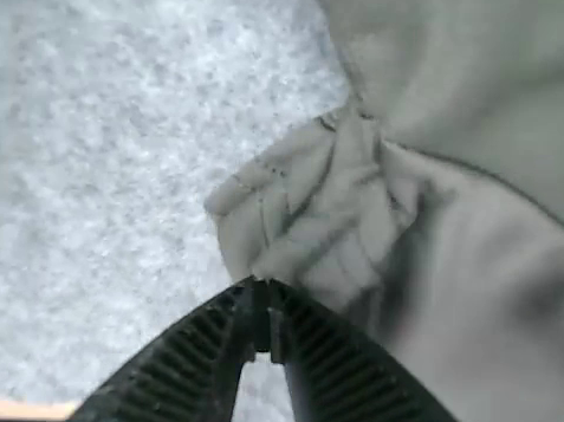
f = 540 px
Operator: Which is the more distant of pixel 202,400 and pixel 63,38?
Robot: Pixel 63,38.
Operator: Say the depth of pixel 10,117.
Robot: 123 mm.
Operator: What's the range from the camera to pixel 59,69?
Robot: 116 mm.
